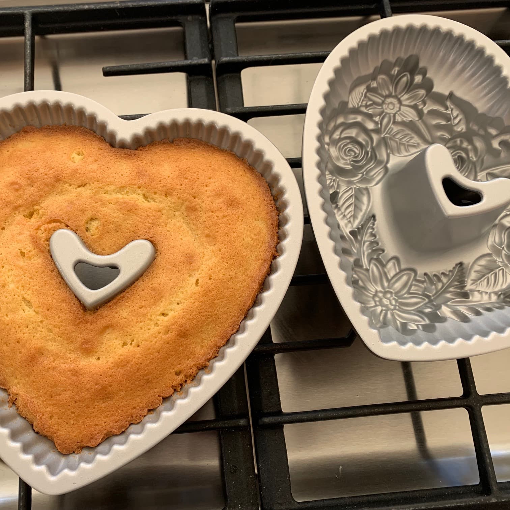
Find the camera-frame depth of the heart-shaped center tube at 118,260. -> Approximately 15.2 inches.
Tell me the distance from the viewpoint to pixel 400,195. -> Approximately 16.8 inches.
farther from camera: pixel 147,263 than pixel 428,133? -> Nope.
